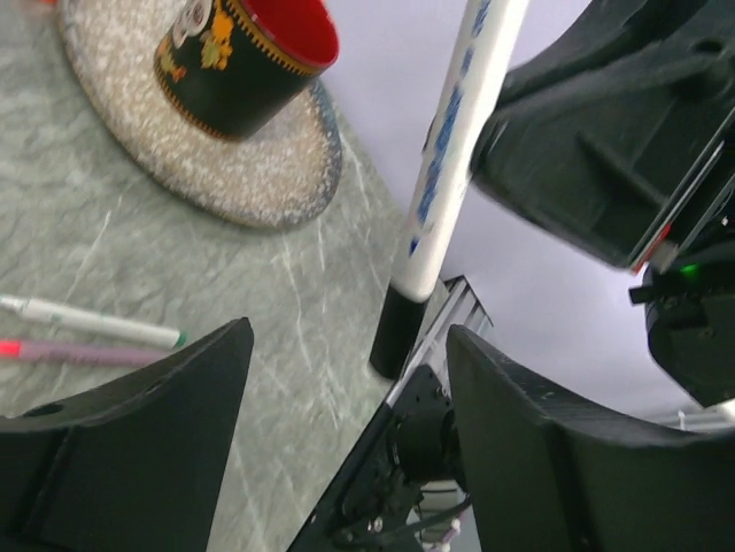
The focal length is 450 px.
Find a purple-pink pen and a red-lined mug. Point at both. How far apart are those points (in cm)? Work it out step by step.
Purple-pink pen: pixel (31, 351), depth: about 24.3 cm
Red-lined mug: pixel (236, 60), depth: about 31.6 cm
Offset across the image: about 21.4 cm
Depth offset = 31.6 - 24.3 = 7.3 cm
Distance = sqrt(offset across the image^2 + depth offset^2) = sqrt(21.4^2 + 7.3^2) = 22.6 cm
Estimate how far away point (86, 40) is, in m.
0.318
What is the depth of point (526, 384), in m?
0.093
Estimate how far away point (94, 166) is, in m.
0.307
